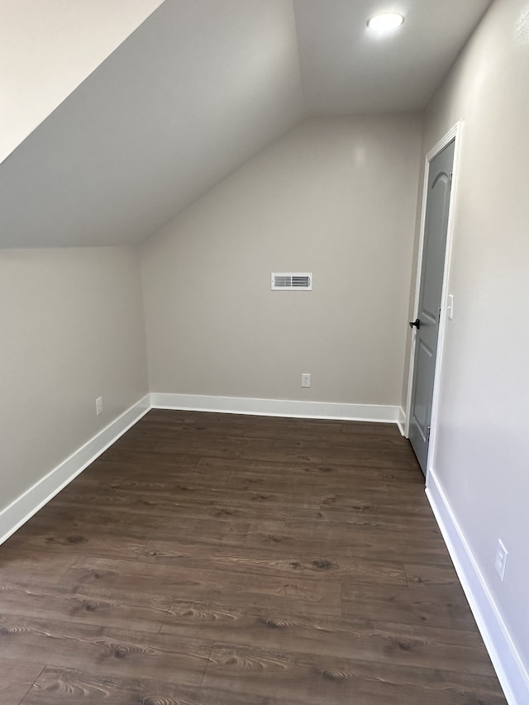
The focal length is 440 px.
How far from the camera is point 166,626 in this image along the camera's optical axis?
5.77 ft

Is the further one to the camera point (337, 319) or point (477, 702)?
point (337, 319)

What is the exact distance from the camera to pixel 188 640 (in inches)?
66.9

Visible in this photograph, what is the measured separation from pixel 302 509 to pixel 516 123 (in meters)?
2.09

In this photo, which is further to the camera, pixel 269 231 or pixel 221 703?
pixel 269 231

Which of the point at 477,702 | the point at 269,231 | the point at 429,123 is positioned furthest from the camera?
the point at 269,231

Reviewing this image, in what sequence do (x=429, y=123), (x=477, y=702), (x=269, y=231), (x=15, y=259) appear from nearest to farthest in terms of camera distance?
(x=477, y=702) < (x=15, y=259) < (x=429, y=123) < (x=269, y=231)

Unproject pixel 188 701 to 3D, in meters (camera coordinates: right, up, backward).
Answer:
(-0.25, -1.17, -1.47)

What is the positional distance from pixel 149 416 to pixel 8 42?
2895mm

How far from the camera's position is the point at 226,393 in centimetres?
395

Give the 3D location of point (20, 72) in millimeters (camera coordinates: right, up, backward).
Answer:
(-843, 967, -1520)

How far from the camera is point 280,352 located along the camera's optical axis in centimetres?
378

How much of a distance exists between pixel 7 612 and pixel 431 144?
3.46 m

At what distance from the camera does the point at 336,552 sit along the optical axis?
85.7 inches

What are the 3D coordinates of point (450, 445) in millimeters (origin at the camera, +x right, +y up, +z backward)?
(966, -480, -2283)

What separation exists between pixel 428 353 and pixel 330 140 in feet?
5.81

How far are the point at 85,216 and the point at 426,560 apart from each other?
8.36 ft

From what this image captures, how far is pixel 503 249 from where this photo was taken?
5.54 feet

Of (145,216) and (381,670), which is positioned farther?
(145,216)

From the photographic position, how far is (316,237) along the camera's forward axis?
11.5ft

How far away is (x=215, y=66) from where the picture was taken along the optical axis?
1.97m

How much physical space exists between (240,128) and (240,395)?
214 cm

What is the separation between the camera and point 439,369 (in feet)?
8.20
